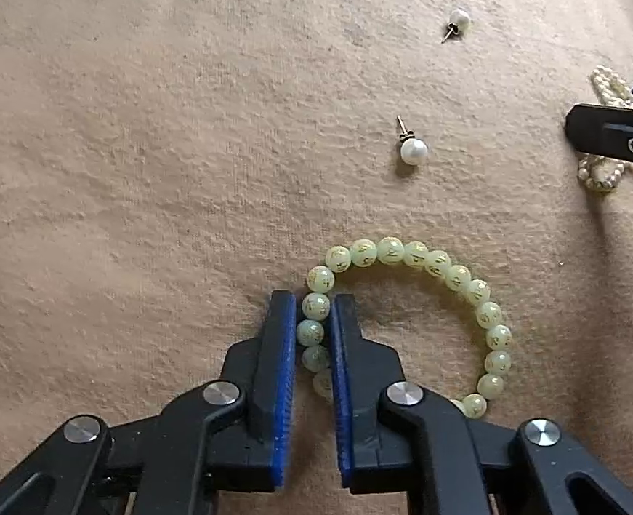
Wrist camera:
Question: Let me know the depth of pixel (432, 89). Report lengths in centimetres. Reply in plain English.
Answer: Pixel (432, 89) is at a depth of 14.7 centimetres.

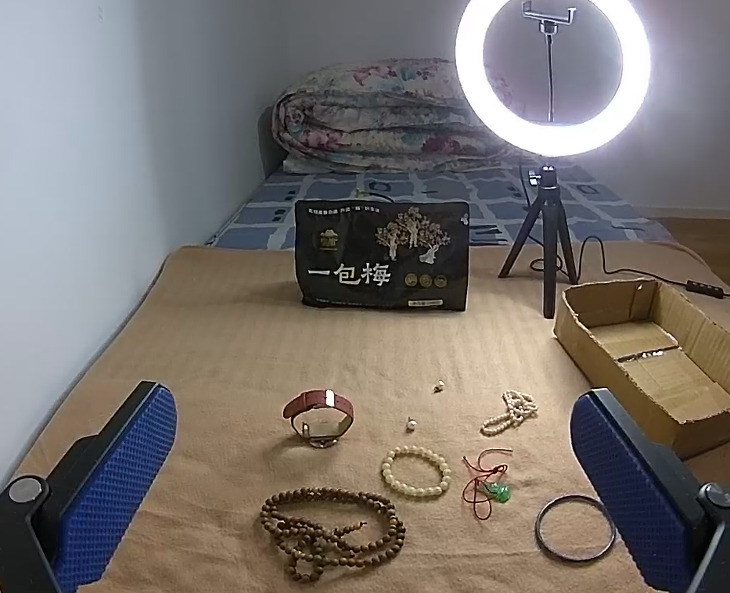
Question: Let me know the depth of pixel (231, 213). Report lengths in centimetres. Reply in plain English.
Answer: Pixel (231, 213) is at a depth of 112.3 centimetres.

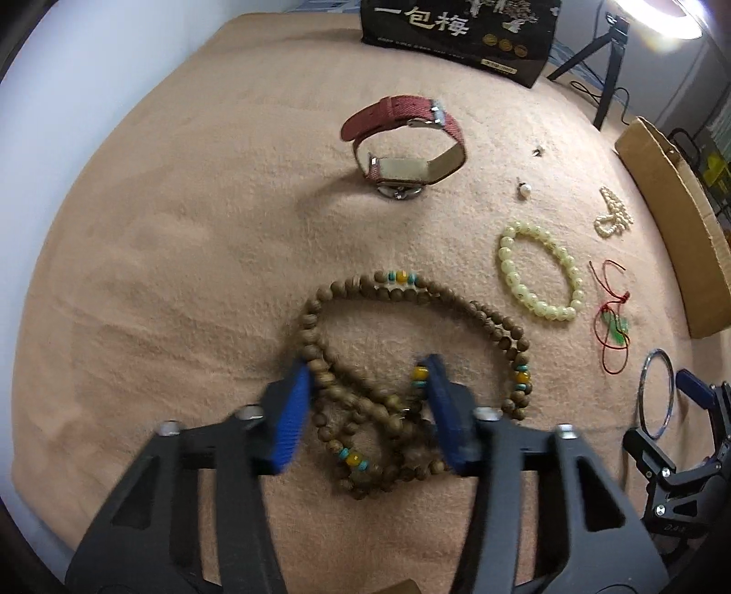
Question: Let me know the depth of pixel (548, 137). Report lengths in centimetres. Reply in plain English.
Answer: Pixel (548, 137) is at a depth of 19.8 centimetres.

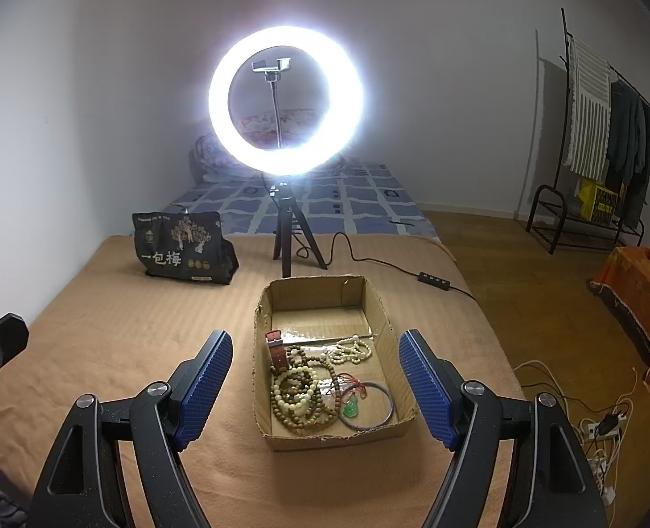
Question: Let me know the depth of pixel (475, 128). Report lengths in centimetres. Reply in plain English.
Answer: Pixel (475, 128) is at a depth of 145.9 centimetres.

